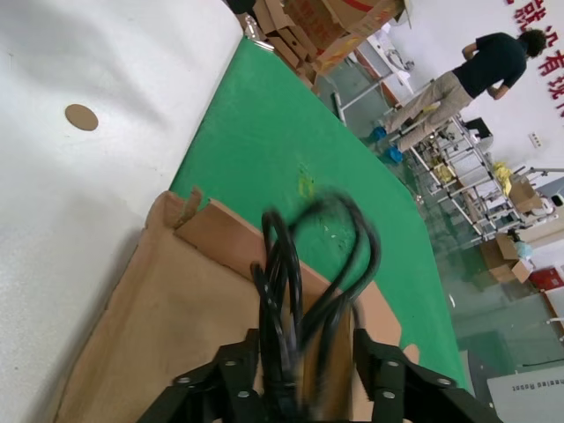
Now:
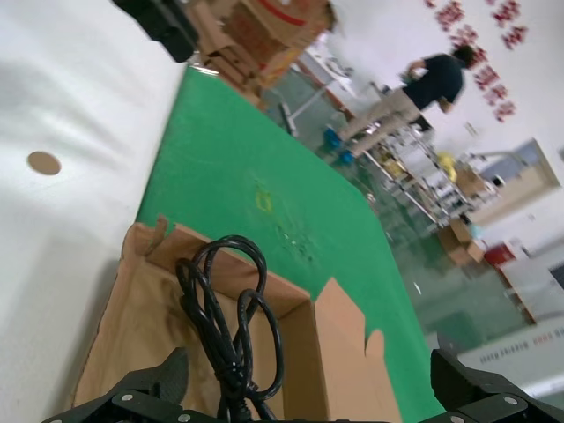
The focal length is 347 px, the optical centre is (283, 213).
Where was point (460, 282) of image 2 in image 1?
[498, 301]
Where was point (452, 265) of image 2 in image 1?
[492, 282]
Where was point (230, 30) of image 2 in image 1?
[292, 11]
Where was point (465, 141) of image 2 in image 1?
[526, 152]
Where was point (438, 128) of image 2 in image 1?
[496, 133]
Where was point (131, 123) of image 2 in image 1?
[178, 88]
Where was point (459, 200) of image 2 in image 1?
[510, 215]
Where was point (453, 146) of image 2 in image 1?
[512, 156]
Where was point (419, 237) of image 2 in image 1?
[460, 248]
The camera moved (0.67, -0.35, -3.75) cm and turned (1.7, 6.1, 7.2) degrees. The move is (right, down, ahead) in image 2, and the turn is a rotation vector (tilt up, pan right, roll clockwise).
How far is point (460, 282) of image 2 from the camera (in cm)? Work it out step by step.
Match in image 1: (498, 301)
Lens distortion: small
With the camera's turn undone = (498, 301) rotated by (-1.7, -6.1, -7.2) degrees = (460, 282)
Shift in x = 460 - 460 = 0 px, too small to triangulate
Estimated depth ≈ 447.6 cm
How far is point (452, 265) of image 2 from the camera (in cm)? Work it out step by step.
Match in image 1: (492, 282)
Lens distortion: small
With the camera's turn undone = (492, 282) rotated by (-1.7, -6.1, -7.2) degrees = (453, 265)
Shift in x = 453 - 452 = 1 px, too small to triangulate
Estimated depth ≈ 471.7 cm
